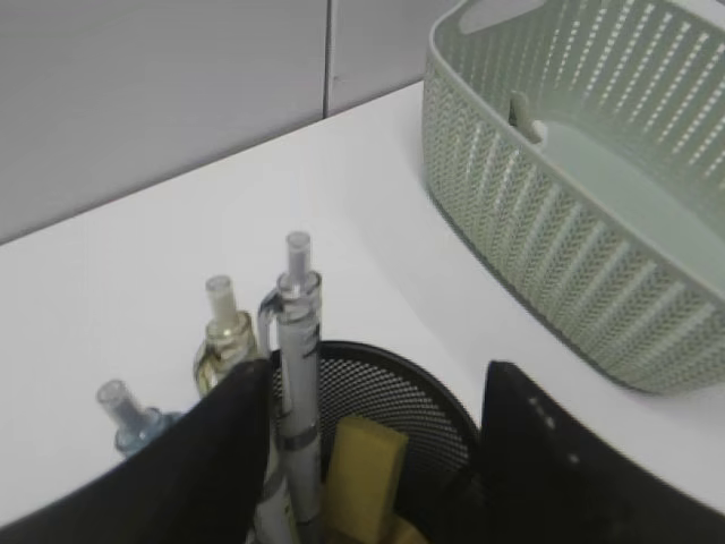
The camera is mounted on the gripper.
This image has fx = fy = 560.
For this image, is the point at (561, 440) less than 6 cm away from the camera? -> No.
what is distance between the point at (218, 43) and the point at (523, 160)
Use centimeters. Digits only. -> 16.1
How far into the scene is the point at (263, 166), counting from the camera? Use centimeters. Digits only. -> 32.8
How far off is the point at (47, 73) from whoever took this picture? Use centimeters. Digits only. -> 23.7
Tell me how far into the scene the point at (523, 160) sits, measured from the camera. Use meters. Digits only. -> 0.225
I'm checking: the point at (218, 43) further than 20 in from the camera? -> No.
